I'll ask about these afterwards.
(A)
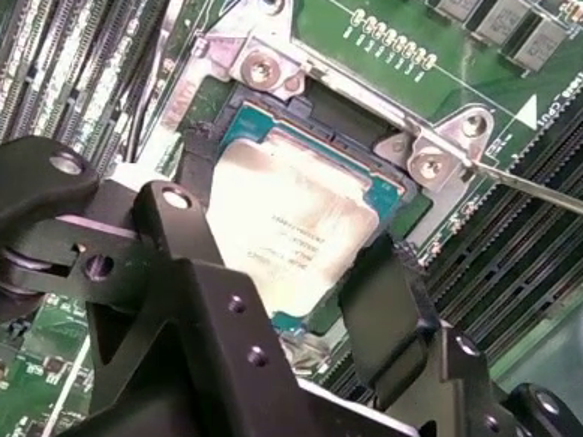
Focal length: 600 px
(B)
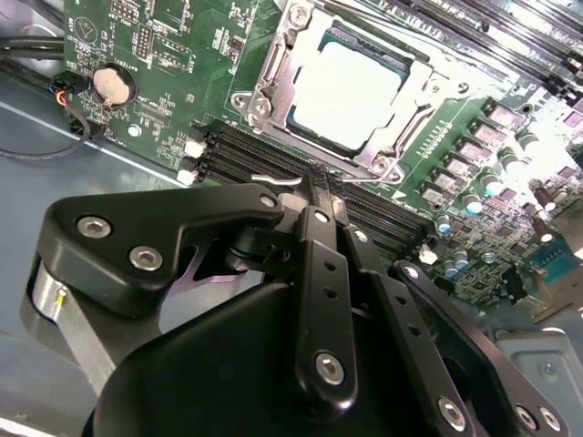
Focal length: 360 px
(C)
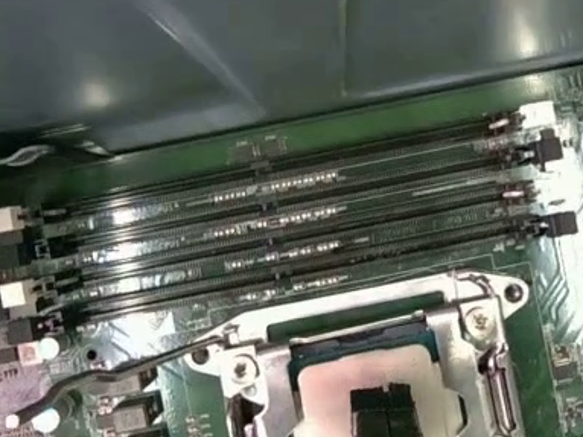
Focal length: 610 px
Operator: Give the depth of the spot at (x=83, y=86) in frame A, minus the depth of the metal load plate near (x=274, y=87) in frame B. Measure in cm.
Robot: -4.1
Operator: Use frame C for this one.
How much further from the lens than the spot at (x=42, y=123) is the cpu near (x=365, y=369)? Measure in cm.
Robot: 2.4
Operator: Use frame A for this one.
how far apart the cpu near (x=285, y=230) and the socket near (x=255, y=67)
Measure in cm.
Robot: 4.0
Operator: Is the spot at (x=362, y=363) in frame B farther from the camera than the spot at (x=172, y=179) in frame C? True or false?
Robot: False.
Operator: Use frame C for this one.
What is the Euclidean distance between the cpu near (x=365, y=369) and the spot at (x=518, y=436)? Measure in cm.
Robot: 4.8
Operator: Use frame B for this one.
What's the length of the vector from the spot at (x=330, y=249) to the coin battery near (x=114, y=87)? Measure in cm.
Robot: 16.0
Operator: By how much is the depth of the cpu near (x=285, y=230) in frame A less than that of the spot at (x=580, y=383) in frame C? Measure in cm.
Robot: 2.5
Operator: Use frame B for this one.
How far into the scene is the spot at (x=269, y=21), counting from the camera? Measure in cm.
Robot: 16.4
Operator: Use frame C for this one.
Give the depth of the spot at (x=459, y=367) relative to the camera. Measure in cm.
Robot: 17.1
